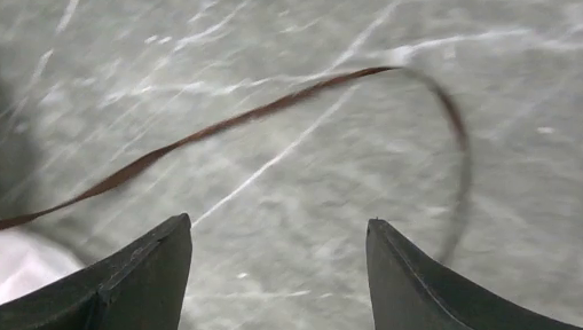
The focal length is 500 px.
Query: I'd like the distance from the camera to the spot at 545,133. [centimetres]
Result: 31.0
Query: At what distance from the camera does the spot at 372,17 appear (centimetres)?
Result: 33.1
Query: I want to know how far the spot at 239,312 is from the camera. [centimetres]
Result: 34.1
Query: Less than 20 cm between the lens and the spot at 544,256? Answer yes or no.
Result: No
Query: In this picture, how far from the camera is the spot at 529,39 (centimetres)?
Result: 31.4
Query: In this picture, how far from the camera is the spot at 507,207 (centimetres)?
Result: 31.3
